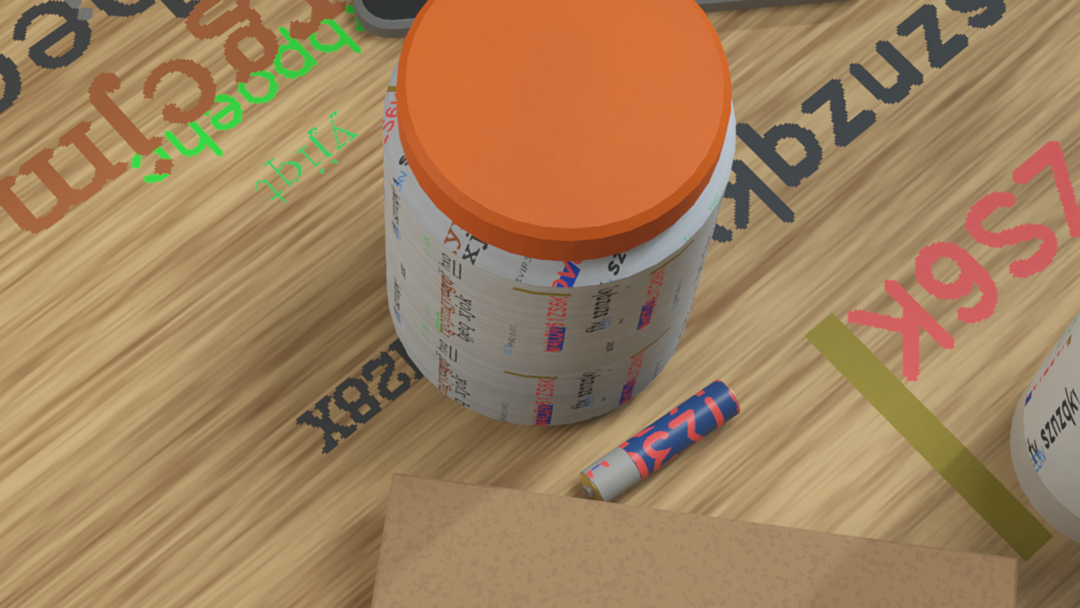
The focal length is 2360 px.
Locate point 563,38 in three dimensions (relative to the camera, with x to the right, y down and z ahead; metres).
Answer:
(0.005, -0.058, 0.515)

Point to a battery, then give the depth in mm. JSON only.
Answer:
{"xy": [659, 442], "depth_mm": 593}

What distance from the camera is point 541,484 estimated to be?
1.964 ft

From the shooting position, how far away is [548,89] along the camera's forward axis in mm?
510

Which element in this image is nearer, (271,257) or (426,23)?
(426,23)

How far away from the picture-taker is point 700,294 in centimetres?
62.1

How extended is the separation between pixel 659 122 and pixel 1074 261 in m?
0.17

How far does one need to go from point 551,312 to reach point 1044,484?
0.14m

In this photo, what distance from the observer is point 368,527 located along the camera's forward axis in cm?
59.2

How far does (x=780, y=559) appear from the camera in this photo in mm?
562

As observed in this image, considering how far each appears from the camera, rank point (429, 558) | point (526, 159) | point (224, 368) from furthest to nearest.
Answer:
1. point (224, 368)
2. point (429, 558)
3. point (526, 159)

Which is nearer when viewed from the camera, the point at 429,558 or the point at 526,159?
the point at 526,159

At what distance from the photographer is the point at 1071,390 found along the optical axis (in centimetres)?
55.4

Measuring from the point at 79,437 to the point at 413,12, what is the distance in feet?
0.48

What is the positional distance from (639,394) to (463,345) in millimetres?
66

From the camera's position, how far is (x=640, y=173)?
0.50 meters

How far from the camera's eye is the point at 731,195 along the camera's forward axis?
0.63 m

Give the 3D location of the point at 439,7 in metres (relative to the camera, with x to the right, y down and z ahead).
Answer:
(-0.022, -0.065, 0.516)
